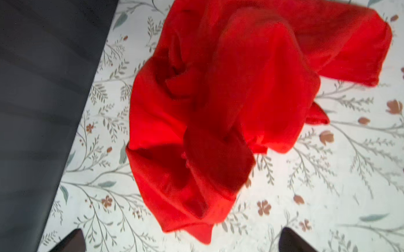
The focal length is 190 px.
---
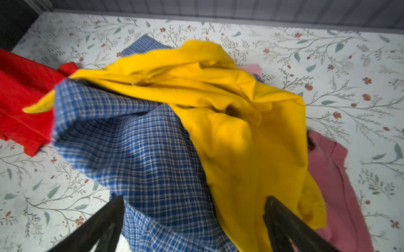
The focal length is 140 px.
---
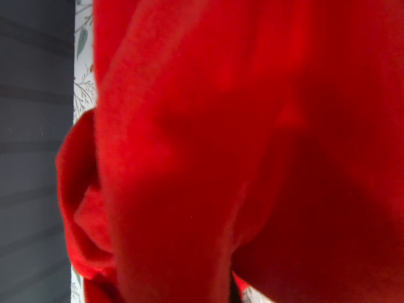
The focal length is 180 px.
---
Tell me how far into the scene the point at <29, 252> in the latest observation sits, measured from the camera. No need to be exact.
24 centimeters.
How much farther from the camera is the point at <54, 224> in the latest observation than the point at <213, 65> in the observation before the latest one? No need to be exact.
10 centimeters.
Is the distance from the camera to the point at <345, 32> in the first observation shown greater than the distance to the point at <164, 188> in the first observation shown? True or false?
True.
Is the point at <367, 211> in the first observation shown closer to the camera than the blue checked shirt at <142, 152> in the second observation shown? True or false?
False.
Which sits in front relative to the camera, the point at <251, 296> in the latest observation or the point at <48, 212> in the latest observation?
The point at <251, 296> in the latest observation.
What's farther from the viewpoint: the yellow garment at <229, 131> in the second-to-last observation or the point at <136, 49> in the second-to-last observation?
The point at <136, 49> in the second-to-last observation.
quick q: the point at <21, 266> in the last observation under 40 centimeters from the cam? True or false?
True.
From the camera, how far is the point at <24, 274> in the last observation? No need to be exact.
24 centimeters.
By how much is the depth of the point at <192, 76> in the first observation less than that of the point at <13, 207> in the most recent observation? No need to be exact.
3 centimeters.
